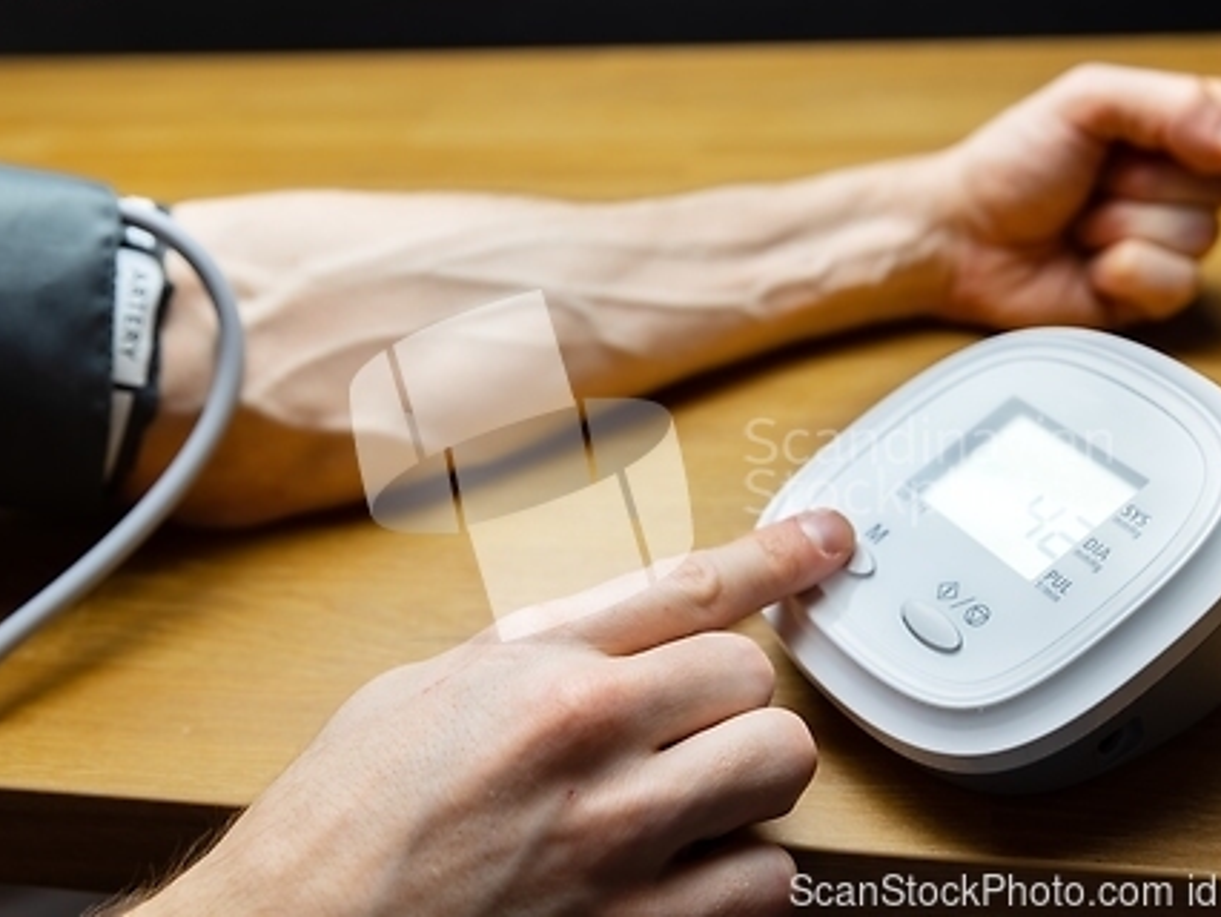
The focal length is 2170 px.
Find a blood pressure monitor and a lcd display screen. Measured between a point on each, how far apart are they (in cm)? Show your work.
Blood pressure monitor: at (1038, 560), depth: about 53.4 cm
Lcd display screen: at (1027, 491), depth: about 55.2 cm
Offset in the image plane: about 1.6 cm
Depth offset = 55.2 - 53.4 = 1.8 cm
Distance = sqrt(offset in the image plane^2 + depth offset^2) = sqrt(1.6^2 + 1.8^2) = 2.4 cm
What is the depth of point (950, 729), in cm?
51.4
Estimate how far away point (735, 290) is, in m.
0.688
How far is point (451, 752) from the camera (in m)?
0.505
